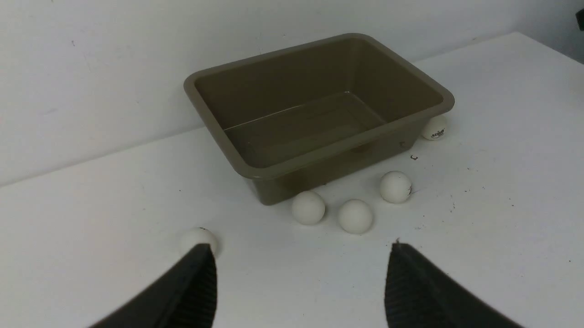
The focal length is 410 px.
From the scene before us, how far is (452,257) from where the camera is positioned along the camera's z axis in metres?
0.482

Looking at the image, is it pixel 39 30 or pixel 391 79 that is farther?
pixel 391 79

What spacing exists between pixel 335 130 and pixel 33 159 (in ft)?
1.341

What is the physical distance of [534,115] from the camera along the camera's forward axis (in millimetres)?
693

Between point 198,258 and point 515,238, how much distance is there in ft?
1.649

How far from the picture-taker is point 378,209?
530 millimetres

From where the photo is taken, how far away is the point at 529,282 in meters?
0.458

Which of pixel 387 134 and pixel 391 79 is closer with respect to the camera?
pixel 387 134

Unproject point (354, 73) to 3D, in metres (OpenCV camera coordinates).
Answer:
(0.099, -0.158, 0.675)

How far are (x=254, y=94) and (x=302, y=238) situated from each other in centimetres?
23.5

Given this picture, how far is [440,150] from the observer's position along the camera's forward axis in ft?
2.039

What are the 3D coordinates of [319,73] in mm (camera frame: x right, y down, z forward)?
(40, -151, 648)

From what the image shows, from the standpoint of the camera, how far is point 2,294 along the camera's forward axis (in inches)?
16.65

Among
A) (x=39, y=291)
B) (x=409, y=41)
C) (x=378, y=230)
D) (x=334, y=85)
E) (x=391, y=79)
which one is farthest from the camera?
(x=409, y=41)

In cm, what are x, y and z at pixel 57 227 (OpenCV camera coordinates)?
(-27.9, 6.9, 48.8)

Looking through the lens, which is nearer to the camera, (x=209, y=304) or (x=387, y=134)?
(x=209, y=304)

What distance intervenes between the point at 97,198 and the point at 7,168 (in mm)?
116

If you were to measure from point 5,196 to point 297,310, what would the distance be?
396 millimetres

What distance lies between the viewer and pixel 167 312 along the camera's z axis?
0.263 feet

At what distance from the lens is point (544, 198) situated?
55.5 centimetres

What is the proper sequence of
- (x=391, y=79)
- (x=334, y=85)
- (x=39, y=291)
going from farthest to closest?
(x=334, y=85) → (x=391, y=79) → (x=39, y=291)

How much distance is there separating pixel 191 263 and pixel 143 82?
0.484 metres

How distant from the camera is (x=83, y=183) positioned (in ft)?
1.776
